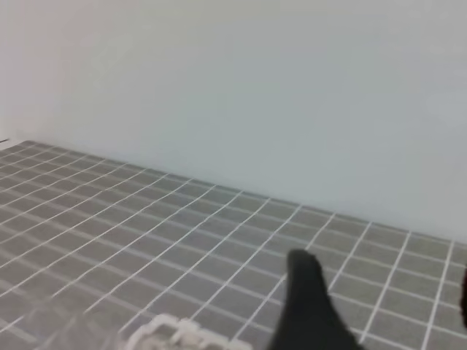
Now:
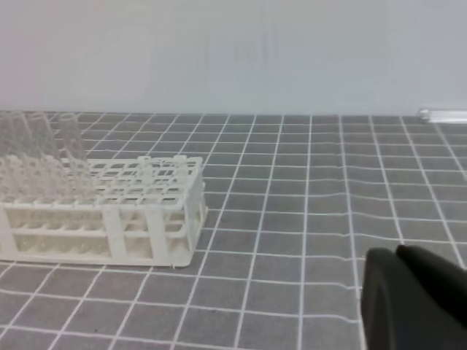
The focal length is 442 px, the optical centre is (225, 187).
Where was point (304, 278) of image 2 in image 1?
out of view
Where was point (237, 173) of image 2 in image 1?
out of view
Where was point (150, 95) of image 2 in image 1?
[369, 202]
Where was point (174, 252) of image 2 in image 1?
out of view
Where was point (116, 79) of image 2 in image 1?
[325, 174]
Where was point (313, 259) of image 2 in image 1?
out of view
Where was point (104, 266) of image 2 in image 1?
out of view
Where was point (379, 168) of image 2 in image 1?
out of view
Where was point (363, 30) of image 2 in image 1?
out of view
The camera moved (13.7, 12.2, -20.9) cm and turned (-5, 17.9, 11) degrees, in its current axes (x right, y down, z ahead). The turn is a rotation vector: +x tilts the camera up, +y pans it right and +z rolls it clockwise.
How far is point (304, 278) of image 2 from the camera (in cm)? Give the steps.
Same point in image 1: out of view, so can't triangulate
Depth: about 40.3 cm
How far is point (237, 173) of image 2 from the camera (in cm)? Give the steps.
Same point in image 1: out of view, so can't triangulate
Depth: about 59.4 cm
